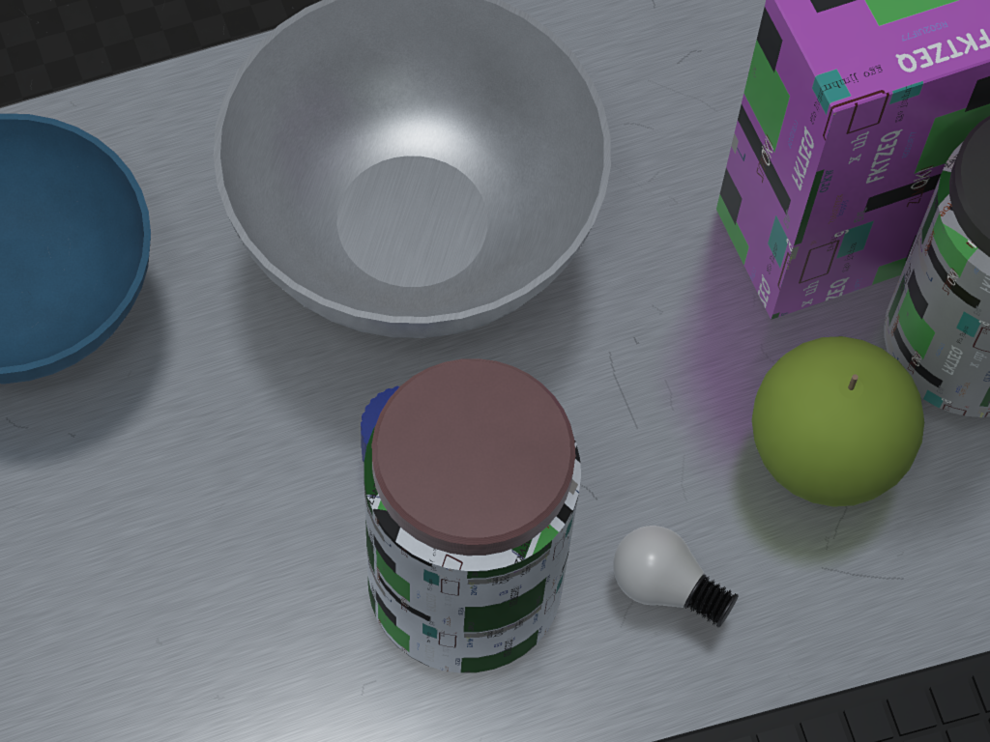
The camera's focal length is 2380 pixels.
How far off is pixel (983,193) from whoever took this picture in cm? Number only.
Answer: 93.7
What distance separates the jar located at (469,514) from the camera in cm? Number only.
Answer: 87.1
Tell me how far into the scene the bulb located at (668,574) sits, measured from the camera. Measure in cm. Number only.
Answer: 98.6
